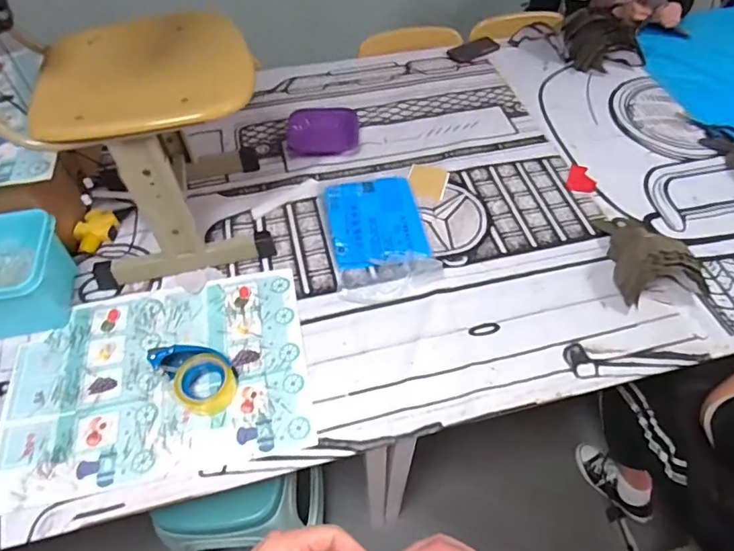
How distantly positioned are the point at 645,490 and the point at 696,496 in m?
0.455

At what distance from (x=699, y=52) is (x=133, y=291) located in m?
1.868

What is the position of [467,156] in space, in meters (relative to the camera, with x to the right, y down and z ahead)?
(0.277, -0.325, 1.362)

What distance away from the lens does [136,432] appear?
93.0 cm

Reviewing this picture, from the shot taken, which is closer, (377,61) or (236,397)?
(236,397)

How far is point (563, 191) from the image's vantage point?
1.268m

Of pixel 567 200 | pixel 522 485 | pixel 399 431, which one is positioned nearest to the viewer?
pixel 399 431

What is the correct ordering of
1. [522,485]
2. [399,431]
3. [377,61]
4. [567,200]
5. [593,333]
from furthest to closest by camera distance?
[377,61] > [522,485] > [567,200] > [593,333] > [399,431]

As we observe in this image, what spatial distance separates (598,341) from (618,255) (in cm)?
22.7

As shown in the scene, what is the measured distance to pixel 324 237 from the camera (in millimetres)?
1187

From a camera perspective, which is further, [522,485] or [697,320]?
[522,485]

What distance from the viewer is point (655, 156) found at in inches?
52.56

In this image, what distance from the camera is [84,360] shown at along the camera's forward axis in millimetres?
1048

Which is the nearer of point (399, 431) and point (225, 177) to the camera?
point (399, 431)

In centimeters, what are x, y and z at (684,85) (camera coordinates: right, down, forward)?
(98.3, -58.8, 151.6)

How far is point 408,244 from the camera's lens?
1.151m

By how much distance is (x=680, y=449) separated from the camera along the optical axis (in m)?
1.056

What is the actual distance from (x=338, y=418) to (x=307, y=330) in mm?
208

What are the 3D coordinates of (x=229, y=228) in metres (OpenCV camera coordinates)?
(-0.337, -0.114, 1.234)

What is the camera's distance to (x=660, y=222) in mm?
1191

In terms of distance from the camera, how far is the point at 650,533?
4.715ft

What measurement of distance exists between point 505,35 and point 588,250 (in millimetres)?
960

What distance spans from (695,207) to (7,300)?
1594 millimetres
